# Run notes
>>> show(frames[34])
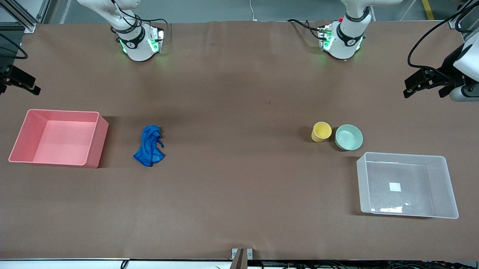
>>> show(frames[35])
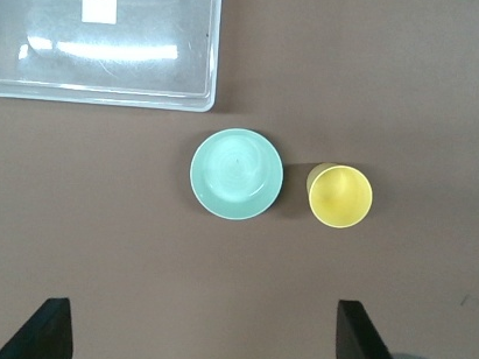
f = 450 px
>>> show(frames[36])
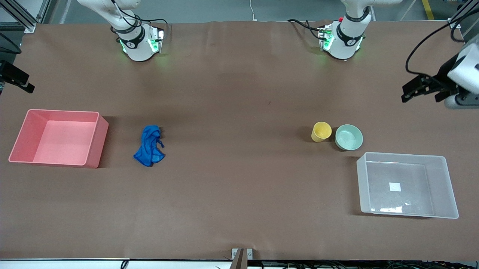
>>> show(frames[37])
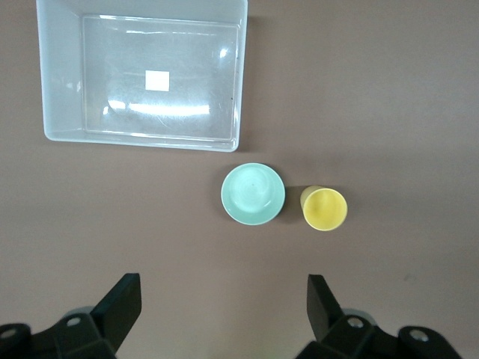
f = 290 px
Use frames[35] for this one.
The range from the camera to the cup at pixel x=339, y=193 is 24.2in.
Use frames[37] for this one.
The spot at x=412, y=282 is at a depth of 24.5in.
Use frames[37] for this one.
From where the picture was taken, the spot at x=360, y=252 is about 24.1in away.
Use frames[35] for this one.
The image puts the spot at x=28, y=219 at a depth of 25.1in.
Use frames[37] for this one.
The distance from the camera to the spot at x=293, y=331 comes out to 25.5in.
